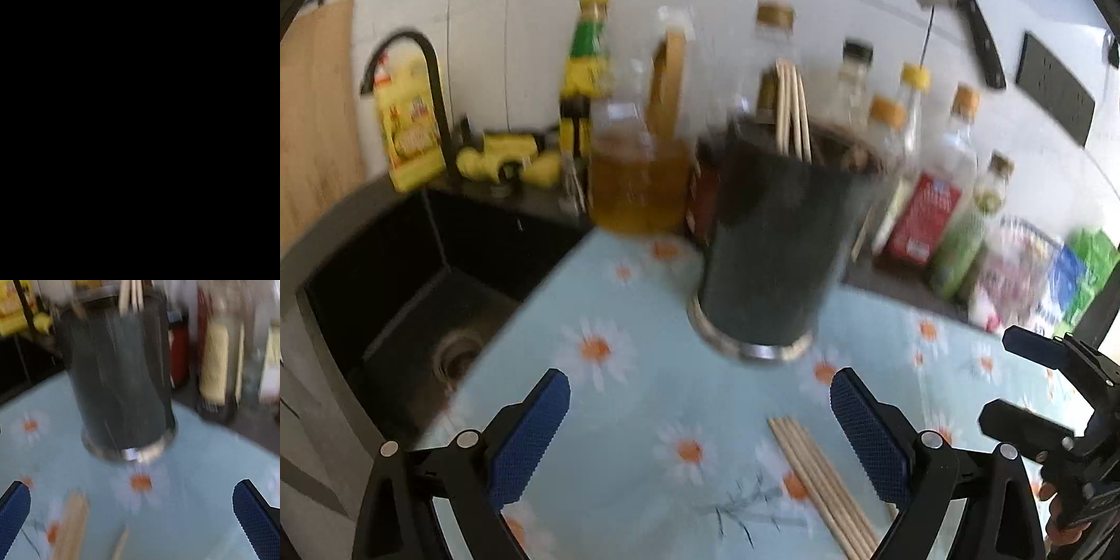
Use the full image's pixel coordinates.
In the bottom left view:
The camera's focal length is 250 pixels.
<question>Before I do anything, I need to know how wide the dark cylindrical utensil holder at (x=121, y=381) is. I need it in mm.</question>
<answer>96 mm</answer>
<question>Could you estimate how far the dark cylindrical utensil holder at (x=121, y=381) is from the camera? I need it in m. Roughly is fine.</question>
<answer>0.22 m</answer>
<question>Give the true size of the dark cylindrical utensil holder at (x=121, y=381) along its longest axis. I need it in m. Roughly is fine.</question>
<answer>0.18 m</answer>
